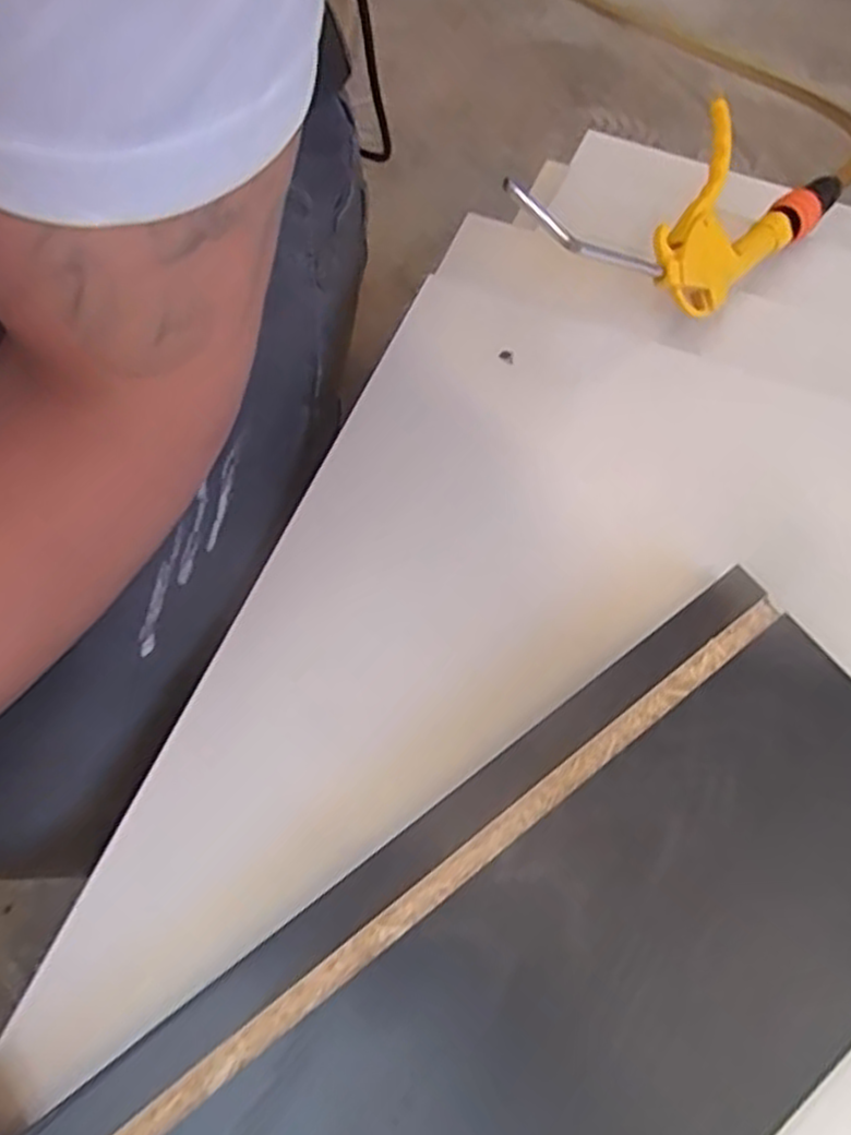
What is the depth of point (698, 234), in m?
0.44
